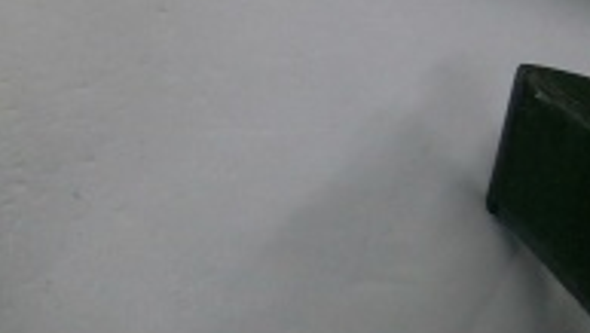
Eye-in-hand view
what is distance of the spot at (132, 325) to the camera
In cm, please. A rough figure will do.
Approximately 9 centimeters.
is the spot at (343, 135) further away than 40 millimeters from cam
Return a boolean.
True
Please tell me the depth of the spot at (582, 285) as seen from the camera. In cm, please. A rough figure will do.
Approximately 8 centimeters.
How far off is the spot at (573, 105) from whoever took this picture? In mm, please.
Approximately 84 millimeters.
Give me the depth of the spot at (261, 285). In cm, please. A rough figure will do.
Approximately 10 centimeters.
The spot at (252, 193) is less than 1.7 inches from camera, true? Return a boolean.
False
